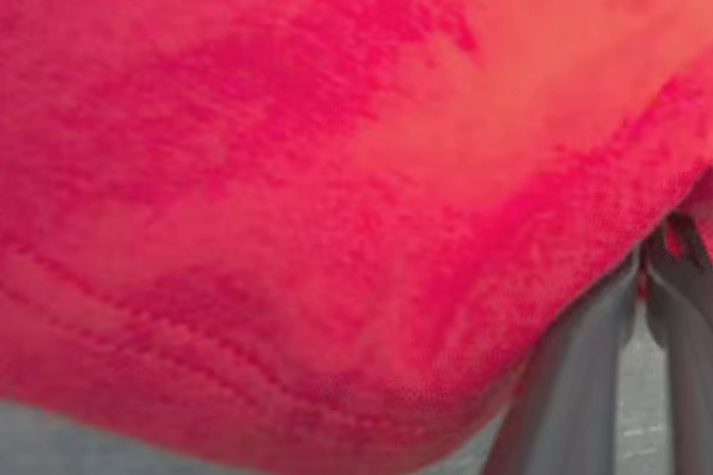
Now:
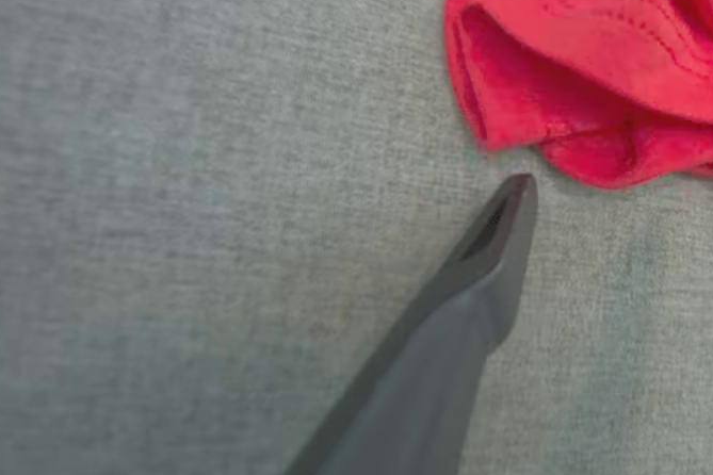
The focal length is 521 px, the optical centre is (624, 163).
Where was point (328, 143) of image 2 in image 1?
out of view
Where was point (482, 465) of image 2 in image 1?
out of view
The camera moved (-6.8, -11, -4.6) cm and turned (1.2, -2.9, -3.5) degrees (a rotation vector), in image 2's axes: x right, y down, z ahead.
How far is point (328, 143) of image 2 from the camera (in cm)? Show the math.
Same point in image 1: out of view, so can't triangulate
Depth by eye: about 9.7 cm
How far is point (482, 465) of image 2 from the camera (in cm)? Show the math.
Same point in image 1: out of view, so can't triangulate
Depth by eye: about 10.0 cm
